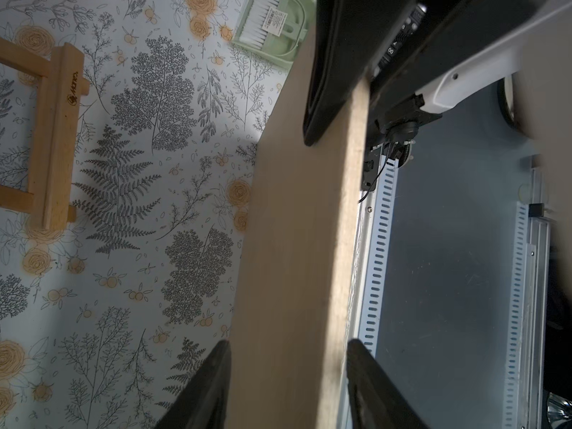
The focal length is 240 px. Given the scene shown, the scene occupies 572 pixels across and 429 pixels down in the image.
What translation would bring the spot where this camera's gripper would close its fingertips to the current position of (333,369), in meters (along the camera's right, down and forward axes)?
(0.018, 0.005, -0.003)

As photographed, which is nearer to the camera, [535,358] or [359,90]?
[359,90]

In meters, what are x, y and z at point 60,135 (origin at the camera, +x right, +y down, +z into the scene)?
(-0.247, -0.081, 0.263)

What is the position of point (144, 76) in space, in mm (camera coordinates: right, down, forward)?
(-198, -181, 336)

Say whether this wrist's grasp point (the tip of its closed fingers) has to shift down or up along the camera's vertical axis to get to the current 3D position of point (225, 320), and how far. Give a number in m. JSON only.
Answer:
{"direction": "down", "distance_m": 0.095}

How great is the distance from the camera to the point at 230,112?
0.37 m

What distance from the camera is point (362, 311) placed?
1.378ft

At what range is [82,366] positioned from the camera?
0.978ft

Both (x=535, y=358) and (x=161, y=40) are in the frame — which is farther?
(x=535, y=358)

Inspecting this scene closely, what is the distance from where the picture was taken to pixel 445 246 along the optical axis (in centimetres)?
48.2

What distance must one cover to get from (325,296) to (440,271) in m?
0.48

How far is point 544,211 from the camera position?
1.777 ft

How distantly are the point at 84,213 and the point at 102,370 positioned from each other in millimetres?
188

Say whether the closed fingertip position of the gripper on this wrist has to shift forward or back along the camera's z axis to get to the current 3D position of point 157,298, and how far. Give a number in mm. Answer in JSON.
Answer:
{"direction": "forward", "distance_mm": 231}

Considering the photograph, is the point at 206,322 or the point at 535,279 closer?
the point at 206,322

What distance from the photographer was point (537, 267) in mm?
560

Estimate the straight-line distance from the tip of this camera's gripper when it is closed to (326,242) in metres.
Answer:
0.04

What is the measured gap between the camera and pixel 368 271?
16.82 inches

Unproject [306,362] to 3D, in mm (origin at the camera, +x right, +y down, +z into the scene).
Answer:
(9, 60, 104)

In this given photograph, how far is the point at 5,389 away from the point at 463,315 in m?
0.71

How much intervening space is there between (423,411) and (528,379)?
0.965ft

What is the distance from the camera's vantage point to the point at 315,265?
0.11 meters

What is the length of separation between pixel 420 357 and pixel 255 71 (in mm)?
556

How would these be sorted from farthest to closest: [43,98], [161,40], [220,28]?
[220,28]
[161,40]
[43,98]

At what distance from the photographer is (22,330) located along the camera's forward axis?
0.28 m

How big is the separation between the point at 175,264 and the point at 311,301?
0.931ft

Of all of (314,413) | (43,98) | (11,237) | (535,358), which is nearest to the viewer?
(314,413)
